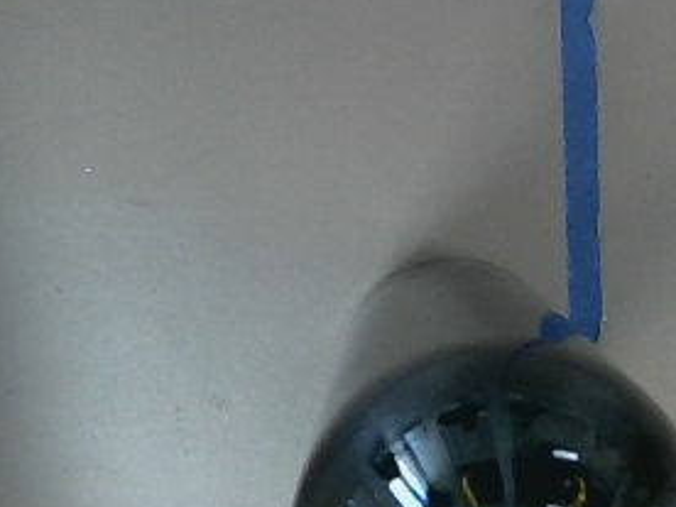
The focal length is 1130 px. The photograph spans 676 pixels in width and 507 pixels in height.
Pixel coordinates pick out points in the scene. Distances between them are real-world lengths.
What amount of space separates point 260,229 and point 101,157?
0.165ft

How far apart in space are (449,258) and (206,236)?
72mm

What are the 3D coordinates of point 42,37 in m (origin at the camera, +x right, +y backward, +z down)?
(-0.084, -0.332, -0.061)

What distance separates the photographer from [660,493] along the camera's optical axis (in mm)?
175

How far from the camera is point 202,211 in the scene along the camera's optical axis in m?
0.34

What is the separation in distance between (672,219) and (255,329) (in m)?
0.13

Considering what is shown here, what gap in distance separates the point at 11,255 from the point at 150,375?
5.4 centimetres

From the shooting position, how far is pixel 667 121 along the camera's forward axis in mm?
324

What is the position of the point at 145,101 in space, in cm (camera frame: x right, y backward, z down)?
(-5.5, -33.3, -4.3)

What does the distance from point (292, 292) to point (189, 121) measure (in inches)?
2.28

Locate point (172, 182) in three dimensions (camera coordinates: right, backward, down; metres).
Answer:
(-0.048, -0.335, -0.020)

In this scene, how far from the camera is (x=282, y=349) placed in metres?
0.34

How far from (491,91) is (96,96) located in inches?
4.46

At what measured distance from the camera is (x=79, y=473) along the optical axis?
0.35 metres

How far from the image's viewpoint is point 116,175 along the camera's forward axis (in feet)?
1.10

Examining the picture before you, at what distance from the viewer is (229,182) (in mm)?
334

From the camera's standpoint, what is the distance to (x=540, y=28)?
32.3 cm

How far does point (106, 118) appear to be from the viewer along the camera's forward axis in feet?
1.10
